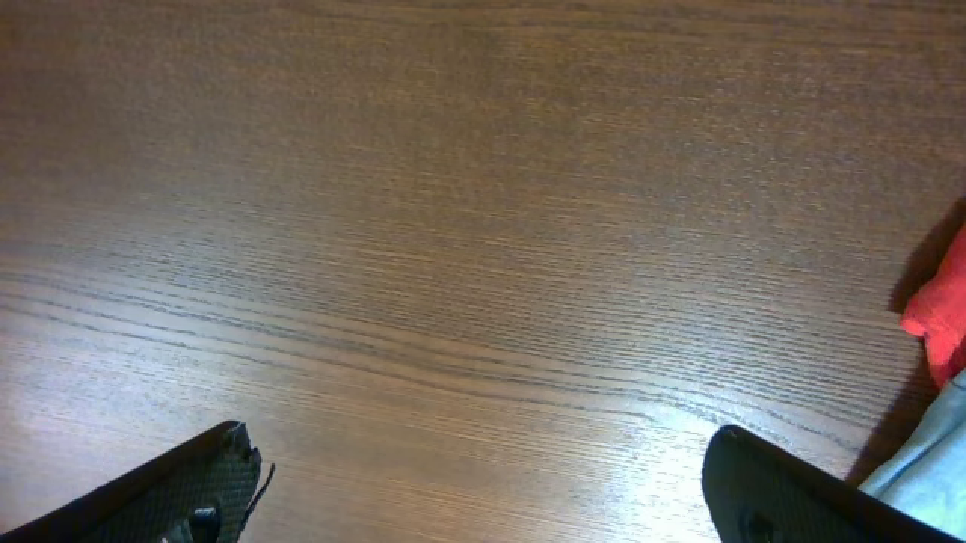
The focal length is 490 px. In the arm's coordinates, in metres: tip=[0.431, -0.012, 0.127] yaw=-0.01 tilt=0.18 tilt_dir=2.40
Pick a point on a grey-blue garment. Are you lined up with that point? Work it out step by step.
Grey-blue garment: at (916, 481)
Spot straight below the gripper: (520, 258)
Gap right in the picture ≈ 0.175 m
Gap up in the picture ≈ -0.090 m
Picture right, in the arm's axes = (cos(yaw), sin(yaw)) = (cos(-0.01), sin(-0.01)) = (1.000, -0.010)
Picture up, in the arm's axes = (-sin(yaw), cos(yaw)) = (0.010, 1.000)
Move = gap right × picture right + gap up × picture up = 0.175 × (1.000, -0.010) + (-0.090) × (0.010, 1.000) = (0.174, -0.092) m
Target = tip + move = (0.431, -0.012) + (0.174, -0.092) = (0.605, -0.104) m
Length of the move = √(0.174² + (-0.092)²) = 0.197 m
Lined up (within 0.02 m)? 0.197 ≥ 0.02, so no
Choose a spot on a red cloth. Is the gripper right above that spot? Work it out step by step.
Red cloth: at (933, 317)
Spot straight below the gripper: (520, 258)
Gap right in the picture ≈ 0.164 m
Gap up in the picture ≈ -0.014 m
Picture right, in the arm's axes = (cos(yaw), sin(yaw)) = (cos(-0.01), sin(-0.01)) = (1.000, -0.010)
Picture up, in the arm's axes = (-sin(yaw), cos(yaw)) = (0.010, 1.000)
Move = gap right × picture right + gap up × picture up = 0.164 × (1.000, -0.010) + (-0.014) × (0.010, 1.000) = (0.164, -0.016) m
Target = tip + move = (0.431, -0.012) + (0.164, -0.016) = (0.595, -0.028) m
Length of the move = √(0.164² + (-0.016)²) = 0.165 m
Lined up (within 0.02 m)? 0.165 ≥ 0.02, so no
